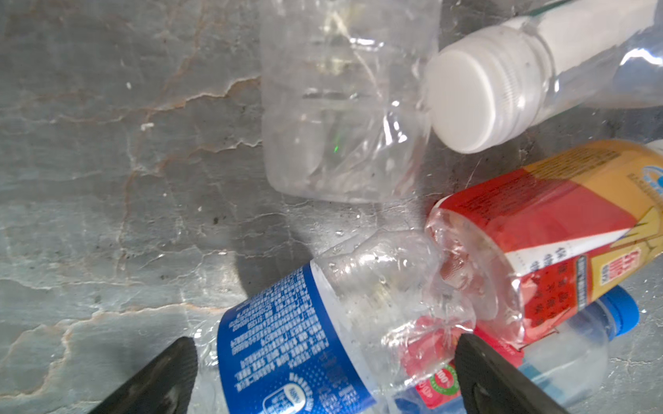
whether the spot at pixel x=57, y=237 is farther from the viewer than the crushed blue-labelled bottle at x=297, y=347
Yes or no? yes
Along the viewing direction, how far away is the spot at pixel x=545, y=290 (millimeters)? 103 mm, roughly.
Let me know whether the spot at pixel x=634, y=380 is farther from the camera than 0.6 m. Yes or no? no
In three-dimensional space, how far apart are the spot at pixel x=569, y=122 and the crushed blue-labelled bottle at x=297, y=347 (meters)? That's roughly 0.189 m.
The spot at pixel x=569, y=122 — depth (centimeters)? 15.7 cm, roughly.
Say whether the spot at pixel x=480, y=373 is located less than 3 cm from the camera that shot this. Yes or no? no
